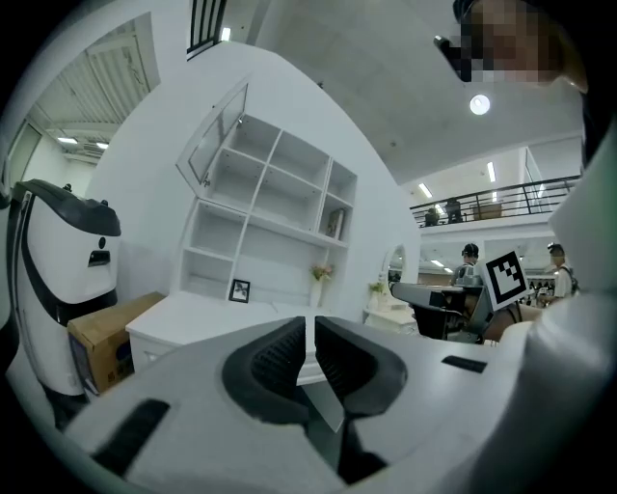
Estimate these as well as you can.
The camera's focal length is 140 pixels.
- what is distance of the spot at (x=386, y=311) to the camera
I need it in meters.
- Approximately 1.403 m.
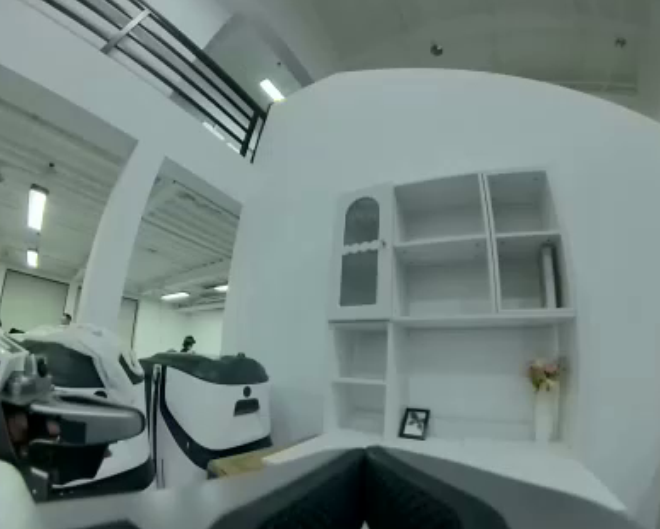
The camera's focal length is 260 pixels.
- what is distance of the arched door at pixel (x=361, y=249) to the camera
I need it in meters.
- Approximately 1.164 m.
